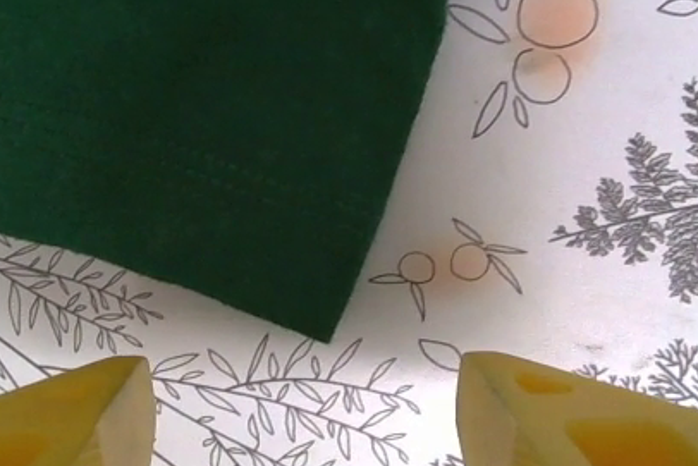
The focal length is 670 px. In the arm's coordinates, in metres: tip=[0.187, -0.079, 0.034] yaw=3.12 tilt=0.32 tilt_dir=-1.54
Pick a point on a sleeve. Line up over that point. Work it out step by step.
Sleeve: pixel (167, 35)
Where the gripper would land: (306, 326)
Offset right in the image ≈ -0.021 m
Offset up in the image ≈ 0.049 m
Image right, in the arm's axes = (cos(yaw), sin(yaw)) = (cos(3.12), sin(3.12)) = (-1.000, 0.022)
Image up, in the arm's axes = (-sin(yaw), cos(yaw)) = (-0.022, -1.000)
Move = offset right * image right + offset up * image up = -0.021 * (-1.000, 0.022) + 0.049 * (-0.022, -1.000) = (0.020, -0.049) m
New position = tip + move = (0.187, -0.079) + (0.020, -0.049) = (0.207, -0.128) m
Length of the move = sqrt(0.020^2 + (-0.049)^2) = 0.053 m
Lined up to begin with (within 0.02 m)? 0.053 >= 0.02, so no
